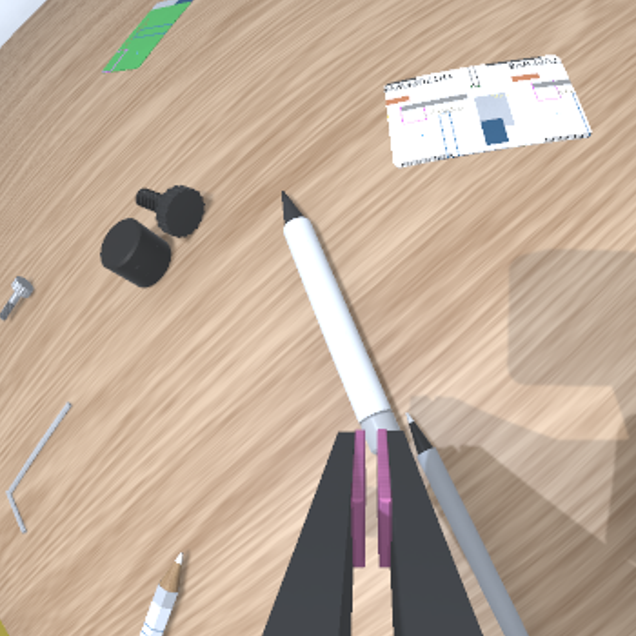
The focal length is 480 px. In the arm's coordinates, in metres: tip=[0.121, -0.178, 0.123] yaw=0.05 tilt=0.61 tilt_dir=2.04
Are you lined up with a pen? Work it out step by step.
Pen: pixel (486, 575)
Spot straight below the gripper: (414, 466)
Error right in the image ≈ 0.024 m
Error up in the image ≈ -0.036 m
Image right, in the arm's axes = (cos(yaw), sin(yaw)) = (cos(0.05), sin(0.05)) = (0.999, 0.050)
Image up, in the arm's axes = (-sin(yaw), cos(yaw)) = (-0.050, 0.999)
Move = error right × image right + error up × image up = 0.024 × (0.999, 0.050) + (-0.036) × (-0.050, 0.999) = (0.026, -0.035) m
New position = tip + move = (0.121, -0.178) + (0.026, -0.035) = (0.147, -0.213) m
Length of the move = √(0.026² + (-0.035)²) = 0.044 m
Lined up (within 0.02 m)? 0.044 ≥ 0.02, so no
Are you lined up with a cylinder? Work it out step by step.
Cylinder: pixel (135, 253)
Spot straight below the gripper: (414, 466)
Error right in the image ≈ -0.116 m
Error up in the image ≈ 0.088 m
Image right, in the arm's axes = (cos(yaw), sin(yaw)) = (cos(0.05), sin(0.05)) = (0.999, 0.050)
Image up, in the arm's axes = (-sin(yaw), cos(yaw)) = (-0.050, 0.999)
Move = error right × image right + error up × image up = -0.116 × (0.999, 0.050) + 0.088 × (-0.050, 0.999) = (-0.120, 0.082) m
New position = tip + move = (0.121, -0.178) + (-0.120, 0.082) = (0.001, -0.096) m
Length of the move = √((-0.120)² + 0.082²) = 0.145 m
Lined up (within 0.02 m)? 0.145 ≥ 0.02, so no
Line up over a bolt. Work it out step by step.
Bolt: pixel (173, 209)
Spot straight below the gripper: (414, 466)
Error right in the image ≈ -0.101 m
Error up in the image ≈ 0.109 m
Image right, in the arm's axes = (cos(yaw), sin(yaw)) = (cos(0.05), sin(0.05)) = (0.999, 0.050)
Image up, in the arm's axes = (-sin(yaw), cos(yaw)) = (-0.050, 0.999)
Move = error right × image right + error up × image up = -0.101 × (0.999, 0.050) + 0.109 × (-0.050, 0.999) = (-0.106, 0.104) m
New position = tip + move = (0.121, -0.178) + (-0.106, 0.104) = (0.015, -0.074) m
Length of the move = √((-0.106)² + 0.104²) = 0.148 m
Lined up already (within 0.02 m)? 0.148 ≥ 0.02, so no
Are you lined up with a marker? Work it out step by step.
Marker: pixel (337, 326)
Spot straight below the gripper: (414, 466)
Error right in the image ≈ -0.024 m
Error up in the image ≈ 0.048 m
Image right, in the arm's axes = (cos(yaw), sin(yaw)) = (cos(0.05), sin(0.05)) = (0.999, 0.050)
Image up, in the arm's axes = (-sin(yaw), cos(yaw)) = (-0.050, 0.999)
Move = error right × image right + error up × image up = -0.024 × (0.999, 0.050) + 0.048 × (-0.050, 0.999) = (-0.026, 0.047) m
New position = tip + move = (0.121, -0.178) + (-0.026, 0.047) = (0.095, -0.131) m
Length of the move = √((-0.026)² + 0.047²) = 0.054 m
Lined up (within 0.02 m)? 0.054 ≥ 0.02, so no
